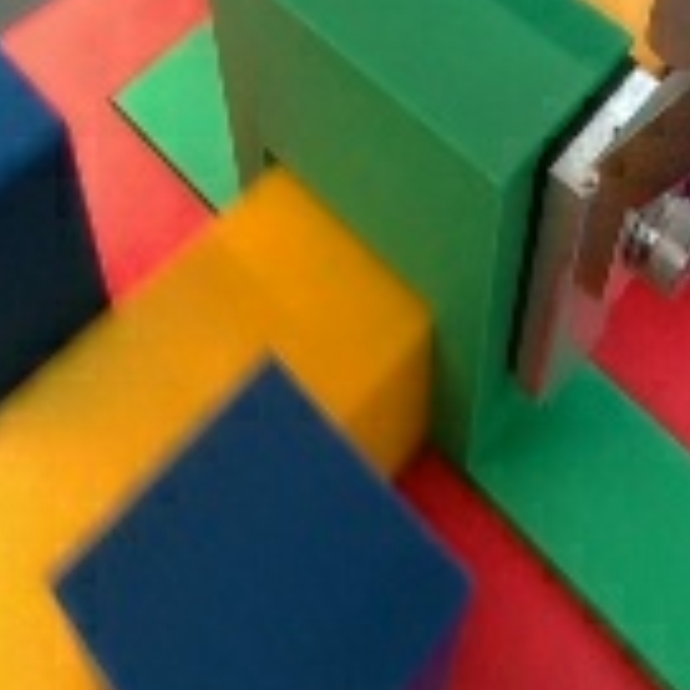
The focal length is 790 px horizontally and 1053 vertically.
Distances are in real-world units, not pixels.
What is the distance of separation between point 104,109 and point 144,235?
0.03 m

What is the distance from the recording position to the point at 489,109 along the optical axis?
0.10 metres

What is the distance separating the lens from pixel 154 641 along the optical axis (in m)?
0.07

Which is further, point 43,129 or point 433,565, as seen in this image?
point 43,129

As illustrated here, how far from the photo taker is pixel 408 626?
73 mm

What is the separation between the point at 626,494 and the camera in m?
0.14

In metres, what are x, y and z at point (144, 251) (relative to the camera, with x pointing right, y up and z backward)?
(-0.042, 0.015, -0.168)

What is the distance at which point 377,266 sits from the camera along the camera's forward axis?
130 millimetres

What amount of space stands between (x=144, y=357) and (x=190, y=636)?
55 millimetres

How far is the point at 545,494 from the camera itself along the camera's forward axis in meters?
0.14

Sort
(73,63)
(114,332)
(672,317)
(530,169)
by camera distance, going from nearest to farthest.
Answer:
1. (530,169)
2. (114,332)
3. (672,317)
4. (73,63)

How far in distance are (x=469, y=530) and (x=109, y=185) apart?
0.10 m

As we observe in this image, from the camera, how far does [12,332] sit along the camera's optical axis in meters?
0.11

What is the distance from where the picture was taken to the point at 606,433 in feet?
0.46

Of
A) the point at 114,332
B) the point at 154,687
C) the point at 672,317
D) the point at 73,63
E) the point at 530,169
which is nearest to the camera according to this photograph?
the point at 154,687

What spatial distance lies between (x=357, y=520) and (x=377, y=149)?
4.9cm

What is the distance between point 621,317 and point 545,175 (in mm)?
66

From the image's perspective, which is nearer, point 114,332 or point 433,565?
point 433,565

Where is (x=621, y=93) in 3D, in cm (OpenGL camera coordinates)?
(3.7, 2.5, -10.4)

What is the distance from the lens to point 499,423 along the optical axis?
0.14 metres

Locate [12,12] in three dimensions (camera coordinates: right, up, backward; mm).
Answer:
(-118, 89, -286)

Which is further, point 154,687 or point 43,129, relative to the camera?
point 43,129

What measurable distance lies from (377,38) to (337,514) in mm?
55
